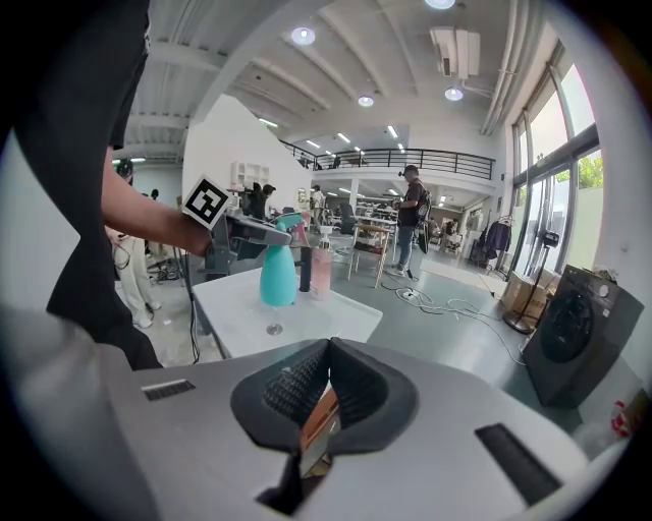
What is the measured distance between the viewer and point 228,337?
34.2 centimetres

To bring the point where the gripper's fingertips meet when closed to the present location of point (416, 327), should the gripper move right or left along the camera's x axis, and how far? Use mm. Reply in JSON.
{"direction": "right", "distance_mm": 781}

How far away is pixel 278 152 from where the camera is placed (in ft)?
13.447

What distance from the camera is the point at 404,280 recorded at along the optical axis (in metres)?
2.114

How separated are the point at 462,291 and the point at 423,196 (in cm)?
154.3

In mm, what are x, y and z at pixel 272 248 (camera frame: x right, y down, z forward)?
(-116, -25, 307)

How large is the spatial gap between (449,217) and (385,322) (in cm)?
748.8

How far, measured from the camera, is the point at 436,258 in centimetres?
364.3

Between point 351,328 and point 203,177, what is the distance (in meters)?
0.498

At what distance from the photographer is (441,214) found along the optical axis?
20.052 feet

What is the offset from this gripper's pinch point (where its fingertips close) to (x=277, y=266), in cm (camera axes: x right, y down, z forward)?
(-9.9, -4.2, 20.5)

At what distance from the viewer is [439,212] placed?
6.130 m

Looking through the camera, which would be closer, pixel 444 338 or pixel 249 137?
pixel 444 338

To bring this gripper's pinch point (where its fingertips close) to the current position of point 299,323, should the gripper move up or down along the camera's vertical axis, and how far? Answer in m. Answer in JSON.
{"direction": "down", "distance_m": 0.142}

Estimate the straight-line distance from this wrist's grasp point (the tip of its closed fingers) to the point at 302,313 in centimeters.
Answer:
42.0

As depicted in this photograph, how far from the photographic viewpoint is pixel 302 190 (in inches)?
211.77

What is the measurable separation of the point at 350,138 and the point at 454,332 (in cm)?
787.3

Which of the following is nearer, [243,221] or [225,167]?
[243,221]

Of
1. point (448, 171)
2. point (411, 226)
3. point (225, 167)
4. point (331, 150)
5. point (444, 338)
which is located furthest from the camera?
point (331, 150)

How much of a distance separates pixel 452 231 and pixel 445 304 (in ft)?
21.045

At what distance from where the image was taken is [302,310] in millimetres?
513

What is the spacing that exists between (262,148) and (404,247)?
4.536 m

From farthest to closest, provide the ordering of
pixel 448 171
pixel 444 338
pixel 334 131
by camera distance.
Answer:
pixel 334 131 > pixel 448 171 > pixel 444 338

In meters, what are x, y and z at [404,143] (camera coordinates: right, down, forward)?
(3.325, -5.100, 5.342)

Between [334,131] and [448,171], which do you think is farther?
[334,131]

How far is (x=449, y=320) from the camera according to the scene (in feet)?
4.178

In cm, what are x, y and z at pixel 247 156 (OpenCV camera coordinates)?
(-217.9, -279.9, 335.8)
